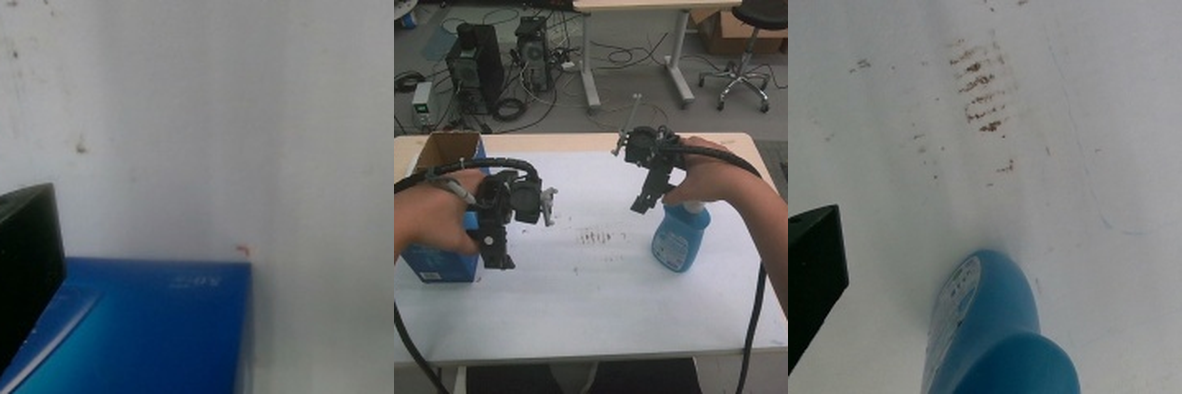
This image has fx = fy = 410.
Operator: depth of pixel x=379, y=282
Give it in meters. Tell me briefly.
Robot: Pixel x=379, y=282 appears at a camera distance of 0.29m.
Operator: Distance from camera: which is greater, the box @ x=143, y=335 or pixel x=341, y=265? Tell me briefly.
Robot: For the box @ x=143, y=335 versus pixel x=341, y=265, the deeper object is pixel x=341, y=265.
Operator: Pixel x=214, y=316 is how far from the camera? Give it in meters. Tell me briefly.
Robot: The camera is separated from pixel x=214, y=316 by 0.24m.
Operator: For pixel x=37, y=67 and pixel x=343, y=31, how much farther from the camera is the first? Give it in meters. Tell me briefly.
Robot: From the viewpoint, pixel x=37, y=67 is farther than pixel x=343, y=31 by approximately 0.04m.
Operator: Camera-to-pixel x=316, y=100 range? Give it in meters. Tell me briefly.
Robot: Pixel x=316, y=100 is at a depth of 0.26m.
